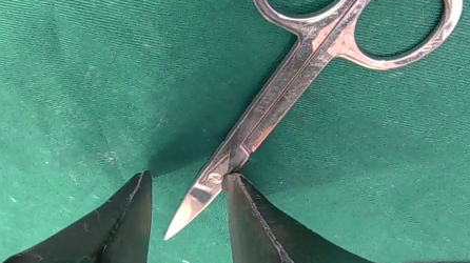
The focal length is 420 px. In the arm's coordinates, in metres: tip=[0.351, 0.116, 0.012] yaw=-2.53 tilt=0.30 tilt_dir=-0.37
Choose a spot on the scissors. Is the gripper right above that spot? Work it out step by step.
Scissors: pixel (326, 32)
Going straight down, the gripper lands at: (189, 181)
Error right in the image ≈ 0.037 m
Error up in the image ≈ 0.060 m
Image right, in the arm's axes = (cos(yaw), sin(yaw)) = (cos(-2.53), sin(-2.53)) = (-0.819, -0.574)
Image up, in the arm's axes = (-sin(yaw), cos(yaw)) = (0.574, -0.819)
Move = error right * image right + error up * image up = 0.037 * (-0.819, -0.574) + 0.060 * (0.574, -0.819) = (0.004, -0.070) m
Goal = tip + move = (0.351, 0.116) + (0.004, -0.070) = (0.355, 0.046) m
Distance to move = sqrt(0.004^2 + (-0.070)^2) = 0.070 m
Lined up (within 0.02 m)? 0.070 >= 0.02, so no
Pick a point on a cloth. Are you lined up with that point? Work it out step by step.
Cloth: pixel (59, 37)
Going straight down, the gripper lands at: (189, 181)
Error right in the image ≈ -0.038 m
Error up in the image ≈ 0.054 m
Image right, in the arm's axes = (cos(yaw), sin(yaw)) = (cos(-2.53), sin(-2.53)) = (-0.819, -0.574)
Image up, in the arm's axes = (-sin(yaw), cos(yaw)) = (0.574, -0.819)
Move = error right * image right + error up * image up = -0.038 * (-0.819, -0.574) + 0.054 * (0.574, -0.819) = (0.062, -0.022) m
Goal = tip + move = (0.351, 0.116) + (0.062, -0.022) = (0.413, 0.094) m
Distance to move = sqrt(0.062^2 + (-0.022)^2) = 0.066 m
Lined up (within 0.02 m)? 0.066 >= 0.02, so no
